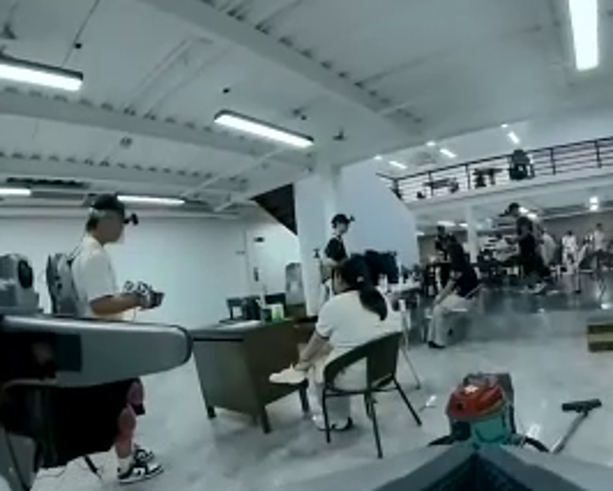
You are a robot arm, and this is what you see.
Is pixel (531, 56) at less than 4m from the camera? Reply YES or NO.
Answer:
YES
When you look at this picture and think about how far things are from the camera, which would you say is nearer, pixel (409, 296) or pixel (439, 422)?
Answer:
Pixel (439, 422)
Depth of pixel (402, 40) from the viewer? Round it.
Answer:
2.6m
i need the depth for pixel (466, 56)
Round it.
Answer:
2.7m
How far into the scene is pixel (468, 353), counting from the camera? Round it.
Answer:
3.3m
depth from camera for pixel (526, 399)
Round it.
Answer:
1.9m
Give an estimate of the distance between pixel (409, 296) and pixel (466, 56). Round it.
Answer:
2.9m
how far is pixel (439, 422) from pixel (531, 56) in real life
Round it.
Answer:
3.2m
